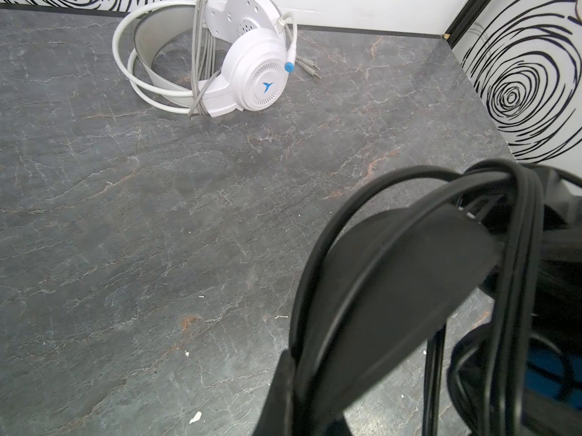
Query: What is the distance between the camera and point <380, 33>? Report lengths in cm. Format: JSON
Result: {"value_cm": 53.6}
Query: how far past point <169, 306> is point <372, 48>, depth-wise
Report lengths in cm. Format: JSON
Result: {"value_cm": 23.2}
Query: Using depth, how far is point <209, 233> from point <403, 54>? Report lengths in cm. Format: JSON
Result: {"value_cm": 52.7}
Query: Quick one: point <36, 72> or point <403, 54>, which is farther out from the camera? Format: JSON
Result: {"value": "point <403, 54>"}
